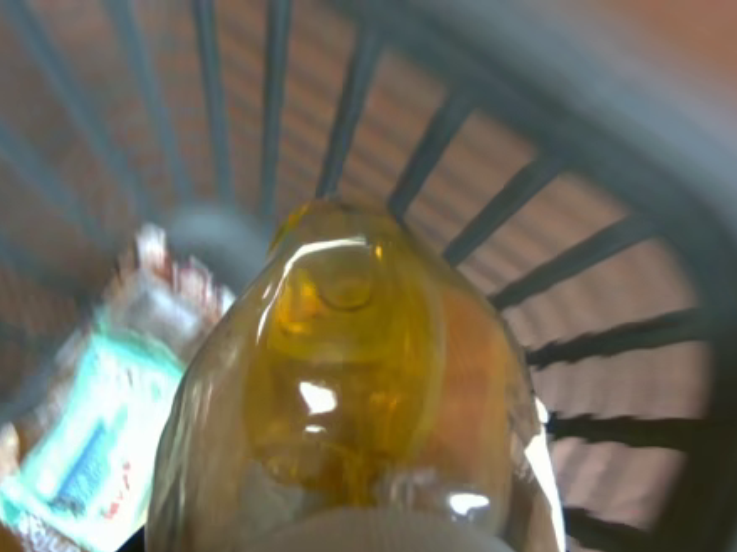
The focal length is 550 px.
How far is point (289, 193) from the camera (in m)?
0.301
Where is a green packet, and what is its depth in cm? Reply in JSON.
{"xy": [79, 487], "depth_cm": 27.9}
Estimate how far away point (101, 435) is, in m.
0.286
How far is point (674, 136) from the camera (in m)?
0.144
